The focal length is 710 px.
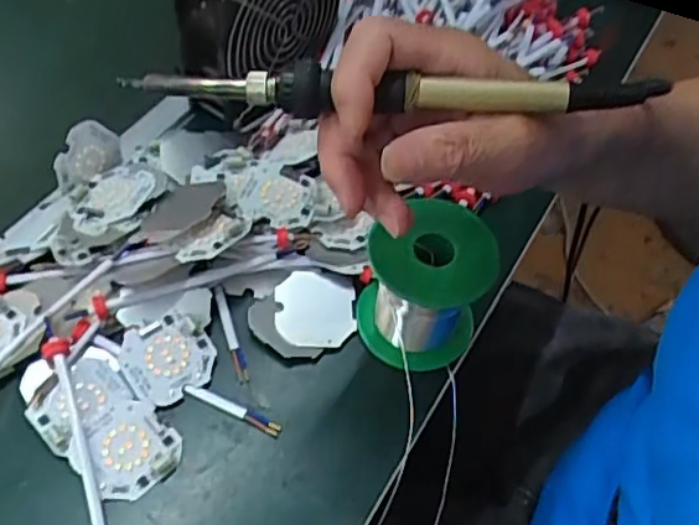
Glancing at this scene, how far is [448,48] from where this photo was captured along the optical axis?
0.918ft

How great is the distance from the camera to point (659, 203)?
1.333ft

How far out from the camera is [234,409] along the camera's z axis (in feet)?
1.233

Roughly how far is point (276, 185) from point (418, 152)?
0.583 ft

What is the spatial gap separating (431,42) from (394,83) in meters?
0.021

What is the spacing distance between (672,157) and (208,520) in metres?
0.304

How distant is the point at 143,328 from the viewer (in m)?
0.387

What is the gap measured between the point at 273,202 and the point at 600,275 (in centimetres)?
101.1

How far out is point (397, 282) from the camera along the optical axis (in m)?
0.348

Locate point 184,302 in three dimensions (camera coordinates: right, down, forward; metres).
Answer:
(-0.093, 0.023, 0.396)

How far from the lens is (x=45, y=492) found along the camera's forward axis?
1.130 ft

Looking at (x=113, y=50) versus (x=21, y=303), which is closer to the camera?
(x=21, y=303)

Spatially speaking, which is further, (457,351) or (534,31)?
(534,31)

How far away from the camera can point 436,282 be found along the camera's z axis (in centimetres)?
35.0

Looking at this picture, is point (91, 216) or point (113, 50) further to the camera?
point (113, 50)

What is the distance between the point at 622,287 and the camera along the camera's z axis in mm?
1334

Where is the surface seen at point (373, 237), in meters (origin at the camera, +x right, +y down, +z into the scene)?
(0.012, -0.013, 0.361)

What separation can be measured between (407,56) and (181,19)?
22.3cm

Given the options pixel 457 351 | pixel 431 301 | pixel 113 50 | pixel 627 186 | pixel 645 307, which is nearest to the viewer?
pixel 431 301

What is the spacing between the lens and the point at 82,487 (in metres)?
0.345

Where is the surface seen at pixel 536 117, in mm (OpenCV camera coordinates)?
(75, -58, 283)

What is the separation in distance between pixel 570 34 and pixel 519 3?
50 mm

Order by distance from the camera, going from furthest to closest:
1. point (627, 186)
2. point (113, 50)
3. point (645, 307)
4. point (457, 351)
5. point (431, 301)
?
point (645, 307) → point (113, 50) → point (457, 351) → point (627, 186) → point (431, 301)
